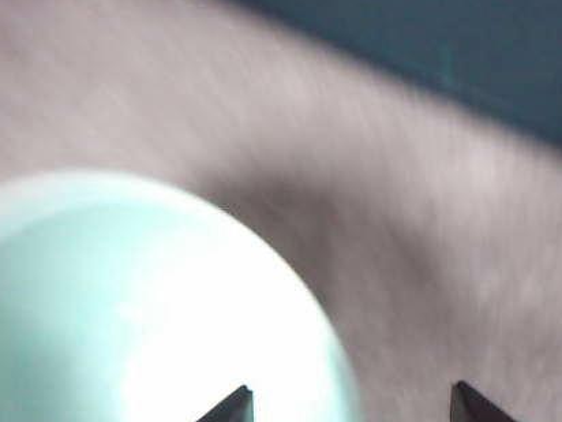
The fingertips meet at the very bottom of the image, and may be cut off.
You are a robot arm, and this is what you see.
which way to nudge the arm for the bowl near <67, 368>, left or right I'm going with left.
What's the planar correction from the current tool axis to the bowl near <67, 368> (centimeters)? It's 8.1 centimeters left and 2.1 centimeters down in the gripper's frame.
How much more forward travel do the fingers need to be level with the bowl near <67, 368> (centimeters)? I'd say 4.8 centimeters.
